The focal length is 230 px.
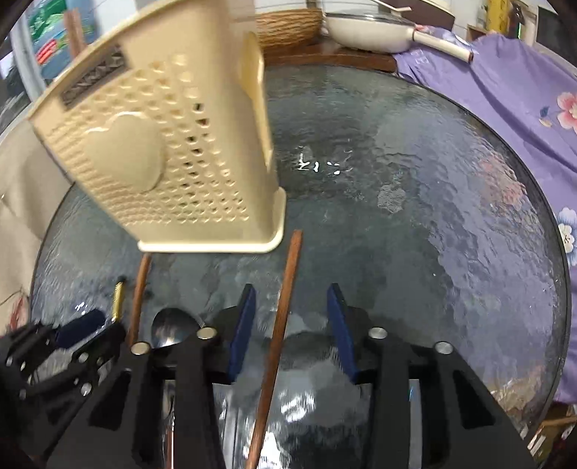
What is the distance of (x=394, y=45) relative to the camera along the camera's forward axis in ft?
1.413

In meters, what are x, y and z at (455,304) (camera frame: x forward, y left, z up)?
(0.124, -0.116, -0.050)

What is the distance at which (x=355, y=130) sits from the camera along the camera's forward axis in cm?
24.3

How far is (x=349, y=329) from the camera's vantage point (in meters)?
0.083

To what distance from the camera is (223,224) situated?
143mm

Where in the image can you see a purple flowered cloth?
(515, 112)

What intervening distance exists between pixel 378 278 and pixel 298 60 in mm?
623

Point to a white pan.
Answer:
(369, 30)

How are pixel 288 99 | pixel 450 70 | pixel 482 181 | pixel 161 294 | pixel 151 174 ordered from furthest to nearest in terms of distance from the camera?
pixel 450 70 > pixel 288 99 > pixel 482 181 > pixel 161 294 > pixel 151 174

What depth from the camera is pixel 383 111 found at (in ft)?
0.881

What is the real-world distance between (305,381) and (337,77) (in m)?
0.469

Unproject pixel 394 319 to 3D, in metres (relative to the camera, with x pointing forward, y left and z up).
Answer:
(0.128, -0.067, -0.054)

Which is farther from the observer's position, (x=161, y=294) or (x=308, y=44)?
(x=308, y=44)

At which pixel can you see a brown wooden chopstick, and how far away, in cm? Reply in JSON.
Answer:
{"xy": [281, 318], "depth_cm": 13.6}

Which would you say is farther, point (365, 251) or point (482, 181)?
point (482, 181)

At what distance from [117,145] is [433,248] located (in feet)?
0.698

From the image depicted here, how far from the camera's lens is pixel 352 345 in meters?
0.075

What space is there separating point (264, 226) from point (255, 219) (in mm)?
11

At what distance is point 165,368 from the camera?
6.3cm

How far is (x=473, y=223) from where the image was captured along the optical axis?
0.511 feet
